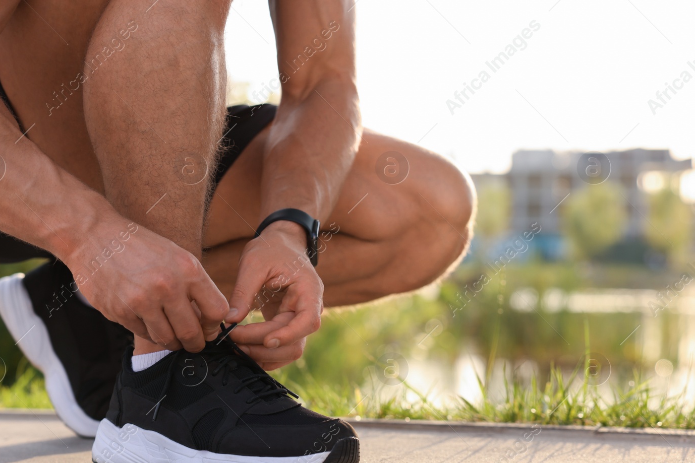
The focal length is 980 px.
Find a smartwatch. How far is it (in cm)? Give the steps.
Pixel: (303, 222)
Endpoints: (272, 213), (318, 240)
Apparent span = √((318 − 272)² + (240 − 213)²) = 53 px
Physical span ≈ 6.3 cm
Depth = focal length × physical span ÷ apparent span = 980 × 6.3 ÷ 53 = 116.5 cm
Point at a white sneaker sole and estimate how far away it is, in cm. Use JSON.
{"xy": [194, 462], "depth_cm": 103.9}
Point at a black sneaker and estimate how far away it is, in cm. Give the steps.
Pixel: (218, 423)
Endpoints: (109, 408), (356, 443)
Apparent span = √((356 − 109)² + (443 − 408)²) = 249 px
Physical span ≈ 26.8 cm
Depth = focal length × physical span ÷ apparent span = 980 × 26.8 ÷ 249 = 105.5 cm
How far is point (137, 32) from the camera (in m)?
1.051
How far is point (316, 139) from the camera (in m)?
1.281
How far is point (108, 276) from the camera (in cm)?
93.3
